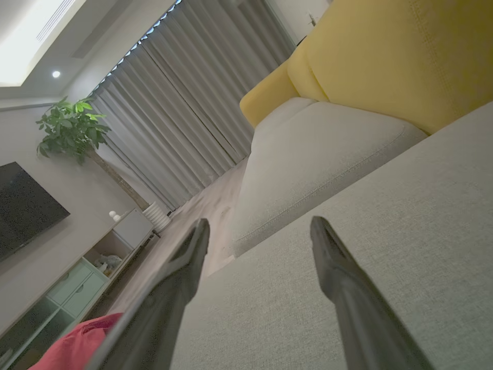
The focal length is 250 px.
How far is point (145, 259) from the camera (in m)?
2.699
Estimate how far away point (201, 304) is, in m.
0.428
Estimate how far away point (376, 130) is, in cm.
61.6
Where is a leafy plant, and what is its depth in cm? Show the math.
Pixel: (74, 130)
Edge pixels: (44, 155), (90, 113)
Size in the image = √((90 − 44)² + (155 − 113)²) = 62 px
Physical size ≈ 70.9 cm
Depth = focal length × physical size ÷ size in the image = 250 × 70.9 ÷ 62 = 285.9 cm
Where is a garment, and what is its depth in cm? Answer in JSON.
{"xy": [68, 356], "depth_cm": 38.7}
